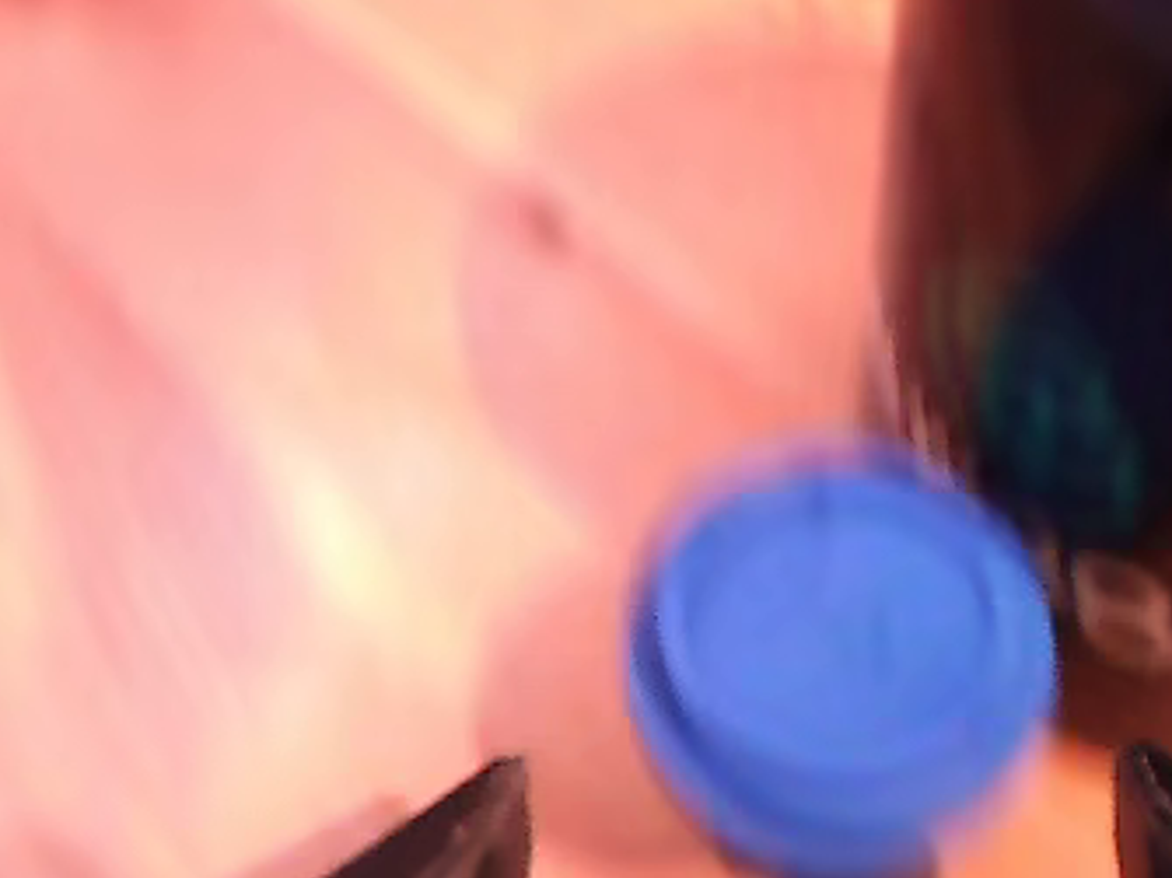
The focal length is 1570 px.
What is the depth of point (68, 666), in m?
0.19
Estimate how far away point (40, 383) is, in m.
0.21
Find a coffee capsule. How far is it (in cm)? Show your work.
Position in the image: (844, 666)
Edge pixels: (681, 515), (986, 804)
Apparent size = sqrt((986 - 681)^2 + (804 - 515)^2) = 420 px
True size: about 3.6 cm
Distance from the camera = focal length * true size / apparent size = 1570 * 3.6 / 420 = 13.5 cm
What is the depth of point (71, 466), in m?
0.20
